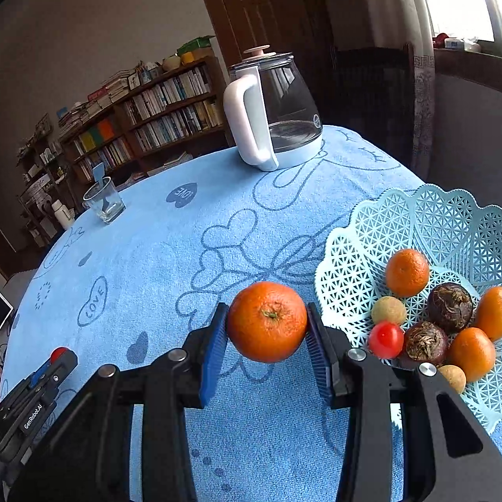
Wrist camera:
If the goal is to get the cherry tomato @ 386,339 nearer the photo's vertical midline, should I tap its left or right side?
right
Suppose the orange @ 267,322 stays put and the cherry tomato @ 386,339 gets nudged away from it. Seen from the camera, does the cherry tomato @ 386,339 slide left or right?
right
